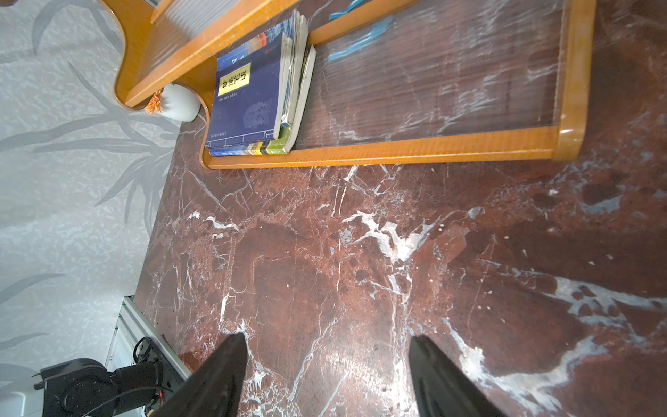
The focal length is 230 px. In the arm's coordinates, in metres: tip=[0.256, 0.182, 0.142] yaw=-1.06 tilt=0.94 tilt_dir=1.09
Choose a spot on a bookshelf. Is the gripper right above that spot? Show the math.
Bookshelf: at (466, 86)
Spot straight below the gripper: (424, 312)
Error right in the image ≈ 0.057 m
Error up in the image ≈ 0.186 m
Image right, in the arm's axes = (cos(yaw), sin(yaw)) = (cos(-1.06), sin(-1.06)) = (0.489, -0.872)
Image up, in the arm's axes = (-sin(yaw), cos(yaw)) = (0.872, 0.489)
Move = error right × image right + error up × image up = 0.057 × (0.489, -0.872) + 0.186 × (0.872, 0.489) = (0.190, 0.041) m
New position = tip + move = (0.256, 0.182) + (0.190, 0.041) = (0.446, 0.223) m
Distance to move = √(0.190² + 0.041²) = 0.194 m
Lined up (within 0.02 m)? 0.194 ≥ 0.02, so no
